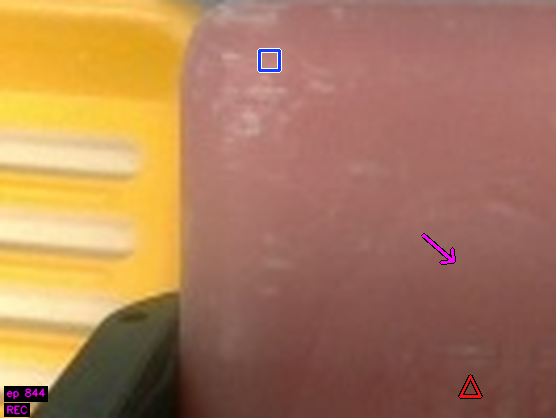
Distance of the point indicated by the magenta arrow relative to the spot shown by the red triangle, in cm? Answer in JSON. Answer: {"value_cm": 1.0}
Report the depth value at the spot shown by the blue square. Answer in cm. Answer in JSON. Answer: {"value_cm": 7.4}
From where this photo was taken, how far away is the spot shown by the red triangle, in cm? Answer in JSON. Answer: {"value_cm": 7.2}
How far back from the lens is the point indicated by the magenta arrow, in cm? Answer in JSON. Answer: {"value_cm": 7.1}
